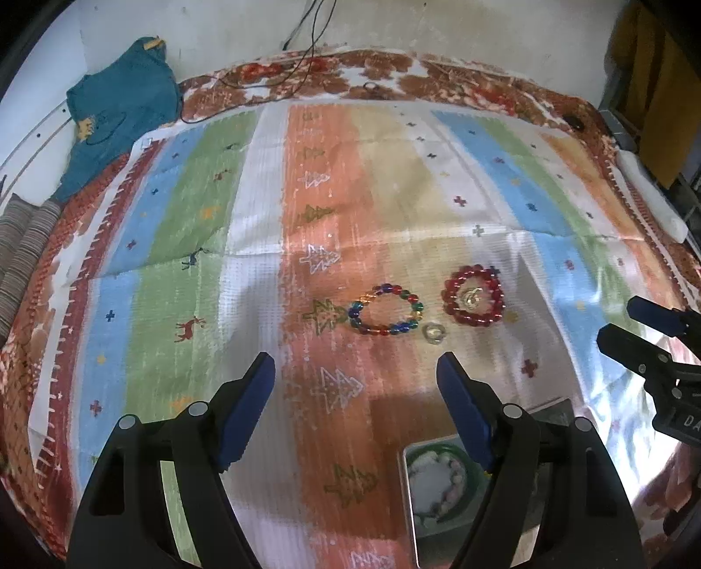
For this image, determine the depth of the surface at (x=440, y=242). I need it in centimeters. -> approximately 29.5 cm
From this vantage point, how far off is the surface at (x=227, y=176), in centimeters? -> approximately 34.3 cm
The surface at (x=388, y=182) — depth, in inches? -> approximately 13.6 in
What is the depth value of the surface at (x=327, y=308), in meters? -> approximately 0.250 m
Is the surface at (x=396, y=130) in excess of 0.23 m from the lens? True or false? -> true
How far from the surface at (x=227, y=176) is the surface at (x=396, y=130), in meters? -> approximately 0.306 m
